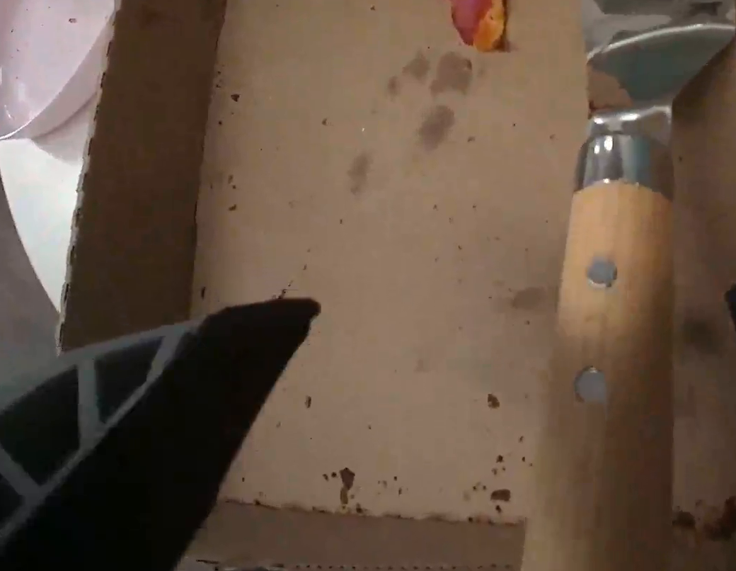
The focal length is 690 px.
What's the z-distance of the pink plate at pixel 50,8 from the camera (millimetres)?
413mm

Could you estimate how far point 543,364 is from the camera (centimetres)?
18.0cm

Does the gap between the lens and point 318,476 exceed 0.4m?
nope

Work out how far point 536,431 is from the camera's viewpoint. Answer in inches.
7.0in

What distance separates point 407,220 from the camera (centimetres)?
21.4cm

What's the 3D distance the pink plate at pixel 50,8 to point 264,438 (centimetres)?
31.9cm

